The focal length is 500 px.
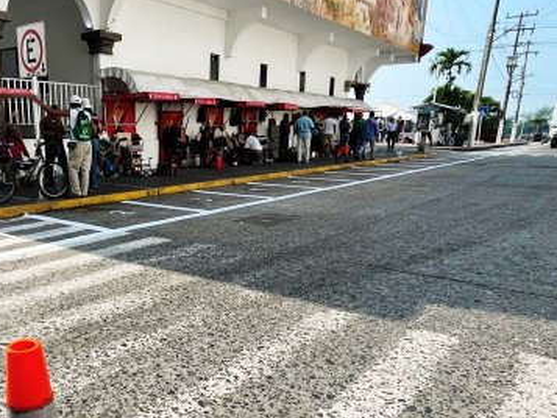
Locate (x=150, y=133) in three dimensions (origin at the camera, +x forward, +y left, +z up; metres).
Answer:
(16.17, 4.27, 2.40)

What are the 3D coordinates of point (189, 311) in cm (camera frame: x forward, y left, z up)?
(401, 76, -86)

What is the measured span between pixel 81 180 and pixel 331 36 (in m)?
19.3

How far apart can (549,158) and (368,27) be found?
11.1 m

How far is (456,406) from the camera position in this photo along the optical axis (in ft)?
9.34

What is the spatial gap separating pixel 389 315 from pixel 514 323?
0.90m

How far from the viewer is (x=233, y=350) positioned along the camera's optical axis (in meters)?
3.32

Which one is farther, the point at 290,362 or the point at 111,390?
the point at 290,362

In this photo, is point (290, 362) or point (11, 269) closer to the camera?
point (290, 362)

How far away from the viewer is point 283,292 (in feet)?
15.2

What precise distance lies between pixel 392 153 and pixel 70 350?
2825cm

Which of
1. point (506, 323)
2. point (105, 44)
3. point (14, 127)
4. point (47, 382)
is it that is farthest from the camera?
point (105, 44)

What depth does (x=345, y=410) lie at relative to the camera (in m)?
2.67

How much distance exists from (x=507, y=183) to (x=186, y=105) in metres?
10.00

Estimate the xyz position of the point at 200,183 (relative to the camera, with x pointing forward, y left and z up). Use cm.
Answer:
(1308, 214, 62)

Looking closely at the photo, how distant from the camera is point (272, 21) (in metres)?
22.2

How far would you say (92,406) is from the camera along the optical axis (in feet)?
8.03

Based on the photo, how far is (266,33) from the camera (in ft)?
75.3

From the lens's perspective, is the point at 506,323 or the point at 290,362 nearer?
the point at 290,362

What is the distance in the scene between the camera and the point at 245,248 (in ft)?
20.9

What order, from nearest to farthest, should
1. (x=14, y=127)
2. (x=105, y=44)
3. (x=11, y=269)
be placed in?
(x=11, y=269) → (x=14, y=127) → (x=105, y=44)

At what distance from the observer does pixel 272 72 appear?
23.9 metres

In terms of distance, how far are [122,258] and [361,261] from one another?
108 inches
